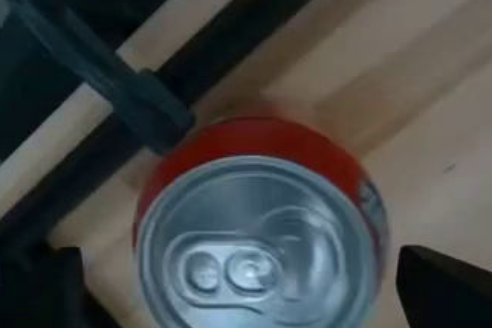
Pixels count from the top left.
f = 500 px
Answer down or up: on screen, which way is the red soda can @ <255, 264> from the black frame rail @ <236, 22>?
down
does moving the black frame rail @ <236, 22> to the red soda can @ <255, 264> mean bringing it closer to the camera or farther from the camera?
closer
